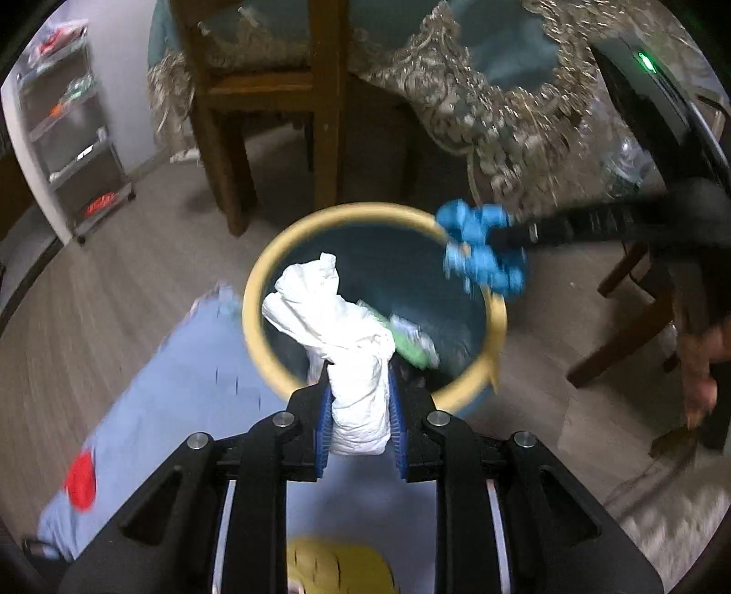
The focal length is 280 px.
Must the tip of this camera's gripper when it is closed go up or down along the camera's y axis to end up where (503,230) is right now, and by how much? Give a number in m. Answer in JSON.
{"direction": "up", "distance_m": 0.077}

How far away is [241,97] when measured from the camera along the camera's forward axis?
0.354 meters

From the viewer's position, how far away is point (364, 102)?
0.353m

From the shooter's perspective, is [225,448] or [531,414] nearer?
[225,448]

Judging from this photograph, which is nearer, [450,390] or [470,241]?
[470,241]

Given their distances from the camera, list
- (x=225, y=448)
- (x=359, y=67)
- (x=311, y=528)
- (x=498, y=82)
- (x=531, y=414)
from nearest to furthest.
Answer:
(x=225, y=448)
(x=311, y=528)
(x=498, y=82)
(x=359, y=67)
(x=531, y=414)

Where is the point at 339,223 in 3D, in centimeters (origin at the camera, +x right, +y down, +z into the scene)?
(-2.9, -9.3, 33.7)

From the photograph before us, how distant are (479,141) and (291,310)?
0.914 ft

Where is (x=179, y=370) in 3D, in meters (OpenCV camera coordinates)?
(-0.183, 0.071, 0.233)

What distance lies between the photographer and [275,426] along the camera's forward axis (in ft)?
0.242

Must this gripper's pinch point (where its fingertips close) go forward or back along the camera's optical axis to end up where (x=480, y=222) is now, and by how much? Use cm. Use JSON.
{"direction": "forward", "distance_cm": 3.8}

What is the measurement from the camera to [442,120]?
11.33 inches

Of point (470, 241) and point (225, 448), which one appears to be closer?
point (225, 448)

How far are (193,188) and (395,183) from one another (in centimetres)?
74.5

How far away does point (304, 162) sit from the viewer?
3.067ft

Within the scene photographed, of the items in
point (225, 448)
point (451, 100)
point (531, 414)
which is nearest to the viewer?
point (225, 448)

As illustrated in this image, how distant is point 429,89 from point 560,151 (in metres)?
0.161

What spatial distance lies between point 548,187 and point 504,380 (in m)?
0.377

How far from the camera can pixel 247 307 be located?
0.250 metres

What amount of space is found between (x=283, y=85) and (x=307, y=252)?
269mm

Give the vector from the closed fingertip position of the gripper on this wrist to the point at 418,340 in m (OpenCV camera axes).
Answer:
(0.089, 0.030, 0.310)

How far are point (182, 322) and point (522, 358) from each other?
0.599 meters

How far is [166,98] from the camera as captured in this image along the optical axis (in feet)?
1.316

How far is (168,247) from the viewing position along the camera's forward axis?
2.221ft

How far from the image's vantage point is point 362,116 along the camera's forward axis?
0.370 meters

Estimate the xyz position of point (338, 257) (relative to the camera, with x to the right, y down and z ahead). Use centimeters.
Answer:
(-3.2, -5.7, 37.6)

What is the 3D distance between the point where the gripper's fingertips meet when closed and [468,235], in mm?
110
